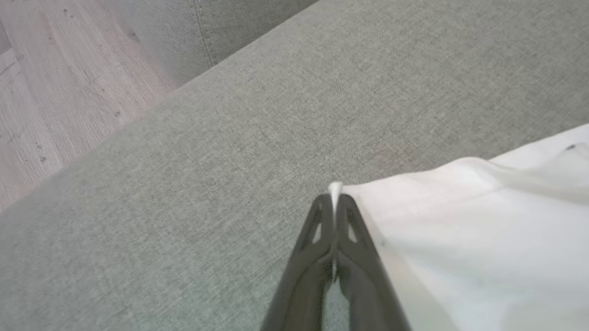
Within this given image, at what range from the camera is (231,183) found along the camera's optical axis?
139 mm

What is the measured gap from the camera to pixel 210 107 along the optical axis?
0.535 feet

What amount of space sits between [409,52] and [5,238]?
221 millimetres

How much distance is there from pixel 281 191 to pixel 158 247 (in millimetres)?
56

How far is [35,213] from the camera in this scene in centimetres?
16.1

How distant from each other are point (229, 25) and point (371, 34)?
0.159m

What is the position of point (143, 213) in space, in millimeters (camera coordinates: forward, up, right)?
(142, -21, -66)

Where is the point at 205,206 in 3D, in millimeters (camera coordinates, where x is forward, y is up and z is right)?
(136, -18, -38)

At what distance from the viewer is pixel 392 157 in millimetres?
127

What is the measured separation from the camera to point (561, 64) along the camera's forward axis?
13.0 cm

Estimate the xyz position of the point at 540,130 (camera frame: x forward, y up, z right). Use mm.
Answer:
(119, 16, 107)

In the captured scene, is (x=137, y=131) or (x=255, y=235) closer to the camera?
(x=255, y=235)

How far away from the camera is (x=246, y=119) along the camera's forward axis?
0.153 m

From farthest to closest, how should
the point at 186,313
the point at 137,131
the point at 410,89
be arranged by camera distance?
the point at 137,131 → the point at 410,89 → the point at 186,313

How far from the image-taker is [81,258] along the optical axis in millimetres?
140

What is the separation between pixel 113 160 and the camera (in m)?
0.163

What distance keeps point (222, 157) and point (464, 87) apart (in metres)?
0.118

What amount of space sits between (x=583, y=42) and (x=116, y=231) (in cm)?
24.0

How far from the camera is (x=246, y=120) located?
153mm

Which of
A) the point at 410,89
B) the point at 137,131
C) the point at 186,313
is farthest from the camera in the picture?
the point at 137,131

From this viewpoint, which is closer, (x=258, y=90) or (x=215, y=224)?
(x=215, y=224)

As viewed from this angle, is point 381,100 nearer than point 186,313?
No

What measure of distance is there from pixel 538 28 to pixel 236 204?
17.3cm
